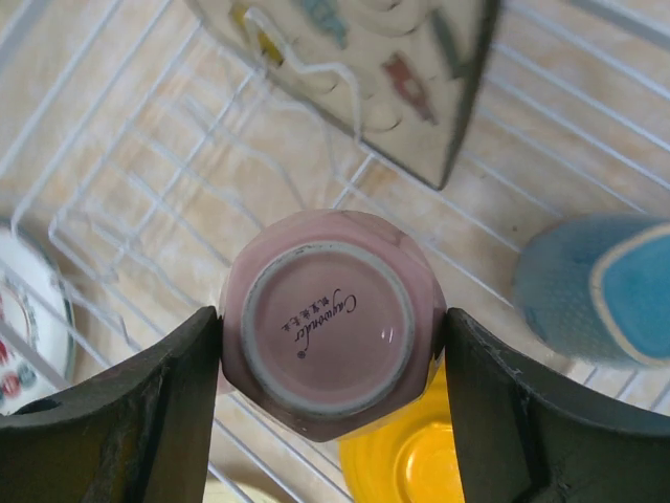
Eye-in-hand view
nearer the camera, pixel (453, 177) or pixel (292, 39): Pixel (292, 39)
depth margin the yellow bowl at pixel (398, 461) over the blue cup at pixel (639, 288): 67 millimetres
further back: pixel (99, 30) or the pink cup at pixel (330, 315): Pixel (99, 30)
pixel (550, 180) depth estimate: 299 millimetres
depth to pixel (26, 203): 382 millimetres
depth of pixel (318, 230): 128 millimetres
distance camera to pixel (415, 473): 229 millimetres
